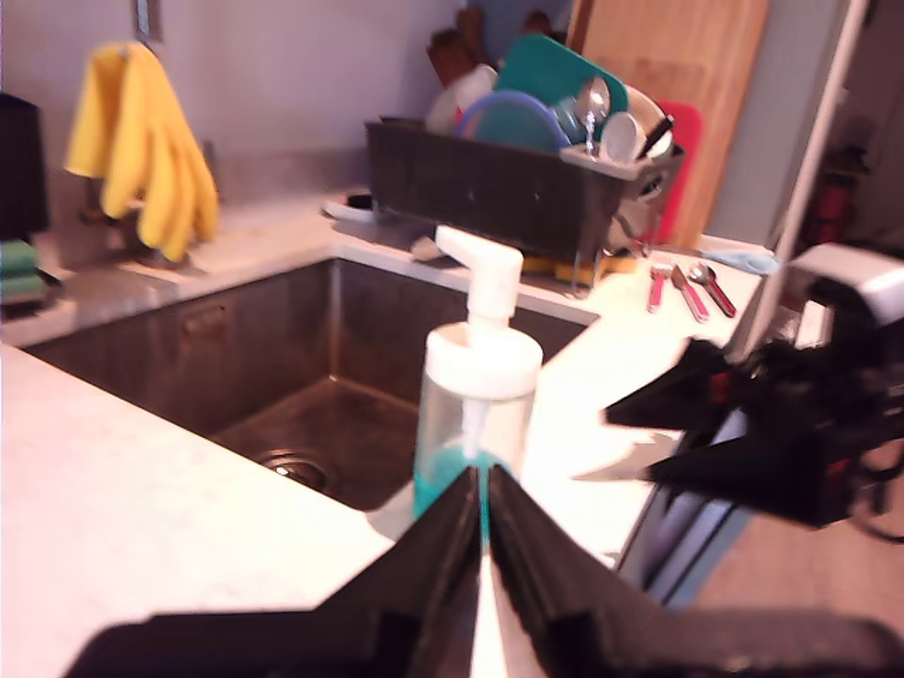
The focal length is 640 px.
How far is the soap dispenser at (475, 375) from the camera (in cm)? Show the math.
Real span ≈ 5.5 cm
Edge pixels: (424, 370), (536, 381)
Apparent span = sqrt((536 - 424)^2 + (381 - 370)^2) = 113 px
Depth = focal length * real span / apparent span = 640 * 5.5 / 113 = 31.2 cm
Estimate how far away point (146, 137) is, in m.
0.513
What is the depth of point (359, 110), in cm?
103.6
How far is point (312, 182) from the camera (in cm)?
98.9
